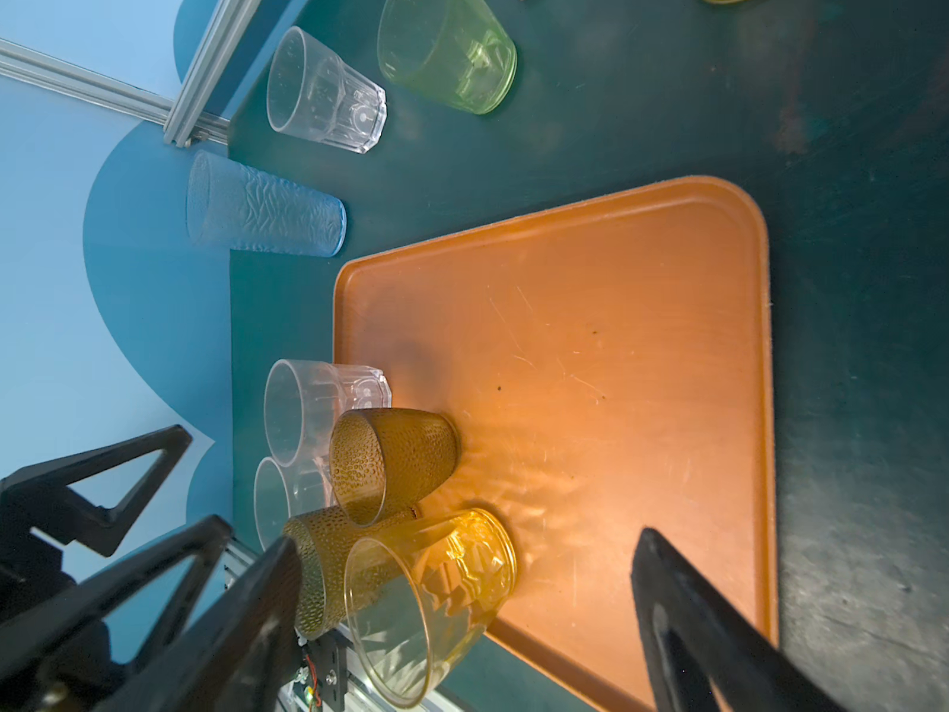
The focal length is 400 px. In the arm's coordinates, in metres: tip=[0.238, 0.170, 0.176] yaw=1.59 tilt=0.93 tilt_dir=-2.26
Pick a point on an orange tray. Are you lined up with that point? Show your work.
Orange tray: at (573, 327)
Spot straight below the gripper: (671, 447)
Error right in the image ≈ -0.053 m
Error up in the image ≈ 0.062 m
Image right, in the arm's axes = (cos(yaw), sin(yaw)) = (cos(1.59), sin(1.59)) = (-0.019, 1.000)
Image up, in the arm's axes = (-sin(yaw), cos(yaw)) = (-1.000, -0.019)
Move = error right · image right + error up · image up = -0.053 · (-0.019, 1.000) + 0.062 · (-1.000, -0.019) = (-0.061, -0.054) m
New position = tip + move = (0.238, 0.170) + (-0.061, -0.054) = (0.177, 0.116) m
Distance to move = √((-0.061)² + (-0.054)²) = 0.081 m
Lined up (within 0.02 m)? 0.081 ≥ 0.02, so no
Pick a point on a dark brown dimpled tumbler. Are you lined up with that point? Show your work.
Dark brown dimpled tumbler: at (395, 448)
Spot straight below the gripper: (671, 447)
Error right in the image ≈ -0.145 m
Error up in the image ≈ -0.010 m
Image right, in the arm's axes = (cos(yaw), sin(yaw)) = (cos(1.59), sin(1.59)) = (-0.019, 1.000)
Image up, in the arm's axes = (-sin(yaw), cos(yaw)) = (-1.000, -0.019)
Move = error right · image right + error up · image up = -0.145 · (-0.019, 1.000) + (-0.010) · (-1.000, -0.019) = (0.013, -0.145) m
New position = tip + move = (0.238, 0.170) + (0.013, -0.145) = (0.251, 0.025) m
Distance to move = √(0.013² + (-0.145)²) = 0.146 m
Lined up (within 0.02 m)? 0.146 ≥ 0.02, so no
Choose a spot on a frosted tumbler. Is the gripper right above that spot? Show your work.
Frosted tumbler: at (252, 211)
Spot straight below the gripper: (671, 447)
Error right in the image ≈ -0.323 m
Error up in the image ≈ 0.174 m
Image right, in the arm's axes = (cos(yaw), sin(yaw)) = (cos(1.59), sin(1.59)) = (-0.019, 1.000)
Image up, in the arm's axes = (-sin(yaw), cos(yaw)) = (-1.000, -0.019)
Move = error right · image right + error up · image up = -0.323 · (-0.019, 1.000) + 0.174 · (-1.000, -0.019) = (-0.168, -0.326) m
New position = tip + move = (0.238, 0.170) + (-0.168, -0.326) = (0.070, -0.156) m
Distance to move = √((-0.168)² + (-0.326)²) = 0.367 m
Lined up (within 0.02 m)? 0.367 ≥ 0.02, so no
